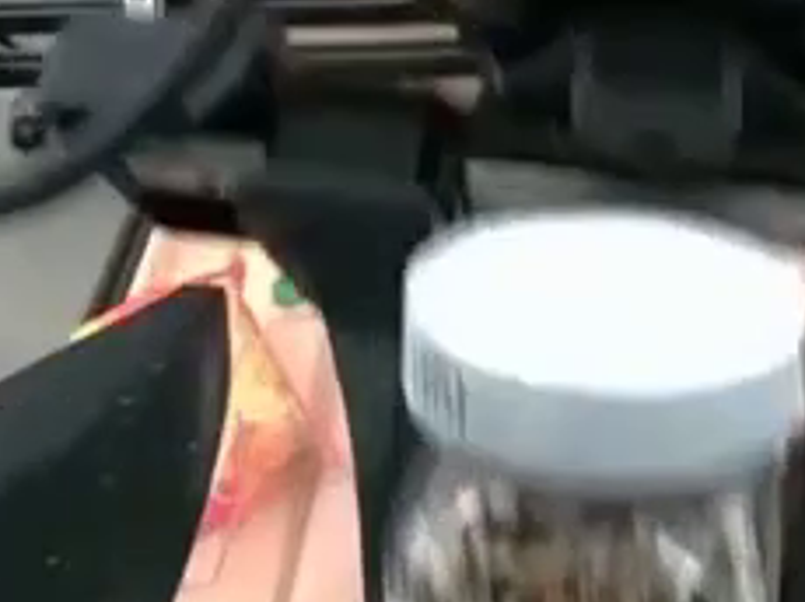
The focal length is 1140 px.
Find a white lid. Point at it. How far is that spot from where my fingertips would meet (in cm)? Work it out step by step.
Where the fingertips would meet: pixel (602, 343), depth ≈ 10.9 cm
White lid: pixel (603, 320), depth ≈ 11.8 cm
Ahead = object depth − fingertip depth = 11.8 − 10.9 = 0.9 cm
Right of the fingertips ≈ 0.1 cm
Down from the fingertips ≈ -0.1 cm
Distance = √(ahead² + right² + down²) = √(0.9² + 0.1² + (-0.1)²) = 0.9 cm
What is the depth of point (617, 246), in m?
0.13
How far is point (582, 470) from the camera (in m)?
0.11
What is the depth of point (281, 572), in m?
0.54
